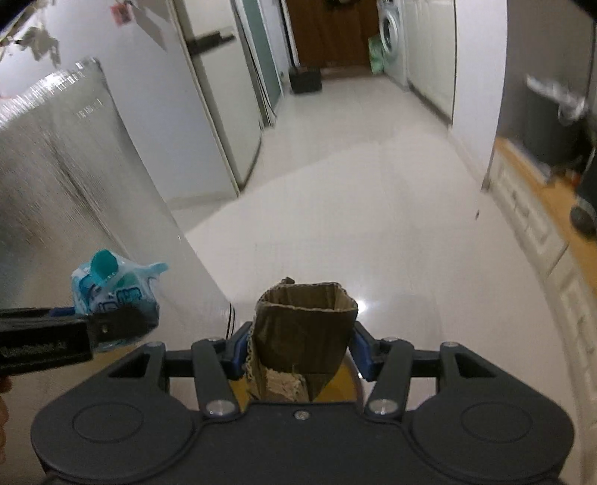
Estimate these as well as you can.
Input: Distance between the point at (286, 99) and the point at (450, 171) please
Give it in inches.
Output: 59.0 inches
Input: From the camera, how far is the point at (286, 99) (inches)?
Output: 77.6 inches
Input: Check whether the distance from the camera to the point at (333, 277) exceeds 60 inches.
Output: Nope
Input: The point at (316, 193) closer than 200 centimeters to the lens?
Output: Yep
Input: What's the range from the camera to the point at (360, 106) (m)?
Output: 1.656 meters
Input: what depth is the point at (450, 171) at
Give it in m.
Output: 1.077 meters
